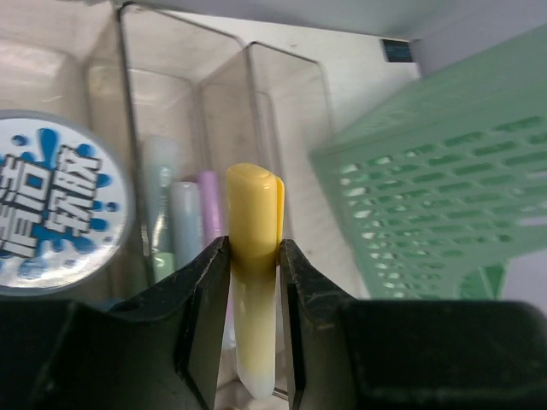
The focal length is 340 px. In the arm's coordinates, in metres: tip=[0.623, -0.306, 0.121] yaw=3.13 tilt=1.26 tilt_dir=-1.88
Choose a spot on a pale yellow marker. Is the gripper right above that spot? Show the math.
Pale yellow marker: pixel (255, 191)
Going straight down, the gripper lands at: (255, 246)
Gap right in the image ≈ -0.020 m
Gap up in the image ≈ 0.016 m
Image right, in the arm's axes = (cos(yaw), sin(yaw)) = (cos(3.13), sin(3.13)) = (-1.000, 0.012)
Image up, in the arm's axes = (-sin(yaw), cos(yaw)) = (-0.012, -1.000)
Move = gap right × image right + gap up × image up = -0.020 × (-1.000, 0.012) + 0.016 × (-0.012, -1.000) = (0.020, -0.016) m
Goal = tip + move = (0.623, -0.306) + (0.020, -0.016) = (0.643, -0.322) m
Length of the move = √(0.020² + (-0.016)²) = 0.026 m
Lined up (within 0.02 m)? 0.026 ≥ 0.02, so no
